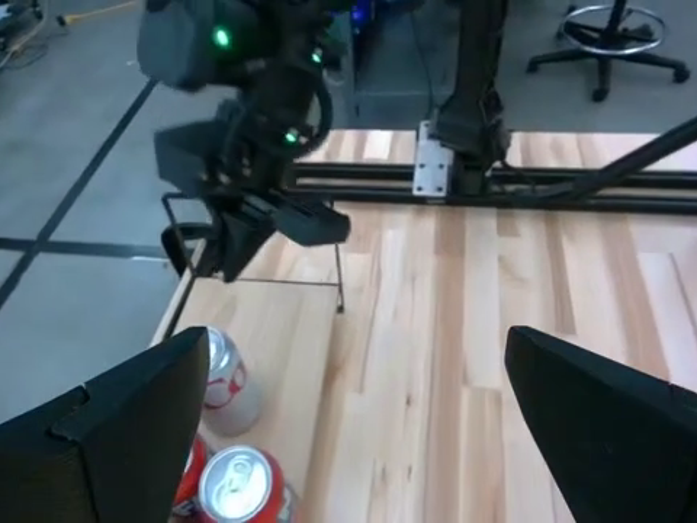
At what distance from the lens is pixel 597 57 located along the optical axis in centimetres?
232.2

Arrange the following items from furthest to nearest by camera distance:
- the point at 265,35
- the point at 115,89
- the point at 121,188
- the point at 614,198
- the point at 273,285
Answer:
the point at 115,89, the point at 121,188, the point at 614,198, the point at 273,285, the point at 265,35

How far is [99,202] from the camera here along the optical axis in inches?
80.01

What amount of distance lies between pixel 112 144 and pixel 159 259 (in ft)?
2.904

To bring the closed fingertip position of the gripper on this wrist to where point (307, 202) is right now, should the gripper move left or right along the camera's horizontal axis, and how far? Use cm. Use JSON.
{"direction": "left", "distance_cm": 3.3}

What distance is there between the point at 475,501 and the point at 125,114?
100.45 inches

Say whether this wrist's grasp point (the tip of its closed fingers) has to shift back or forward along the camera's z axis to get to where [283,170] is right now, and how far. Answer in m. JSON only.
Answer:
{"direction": "forward", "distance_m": 0.249}

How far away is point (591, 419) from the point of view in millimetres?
81

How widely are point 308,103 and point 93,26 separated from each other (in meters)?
3.468

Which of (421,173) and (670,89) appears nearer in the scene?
(421,173)

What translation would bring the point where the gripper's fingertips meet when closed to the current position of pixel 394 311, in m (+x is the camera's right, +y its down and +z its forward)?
(0.057, 0.046, 0.514)

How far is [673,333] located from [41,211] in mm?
2278

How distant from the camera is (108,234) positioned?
1893 mm

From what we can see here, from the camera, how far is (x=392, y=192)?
0.744 meters

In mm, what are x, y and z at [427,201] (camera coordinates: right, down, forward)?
(121, -93, 740)

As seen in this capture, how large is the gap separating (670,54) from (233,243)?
2837 millimetres

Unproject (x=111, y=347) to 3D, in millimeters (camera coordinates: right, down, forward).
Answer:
(-821, 299, 1565)

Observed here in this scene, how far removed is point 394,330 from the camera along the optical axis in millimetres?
604

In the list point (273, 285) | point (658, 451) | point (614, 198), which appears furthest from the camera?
point (614, 198)

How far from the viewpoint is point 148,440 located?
0.243ft

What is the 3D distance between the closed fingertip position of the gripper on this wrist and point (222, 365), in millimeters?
334

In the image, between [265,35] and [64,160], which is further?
[64,160]

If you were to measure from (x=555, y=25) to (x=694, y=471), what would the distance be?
10.458 ft

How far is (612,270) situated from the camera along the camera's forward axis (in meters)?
0.648

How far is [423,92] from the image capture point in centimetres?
205.7

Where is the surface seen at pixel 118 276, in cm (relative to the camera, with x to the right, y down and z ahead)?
(-89.4, 5.9, 176.3)

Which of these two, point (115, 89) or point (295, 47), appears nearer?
point (295, 47)
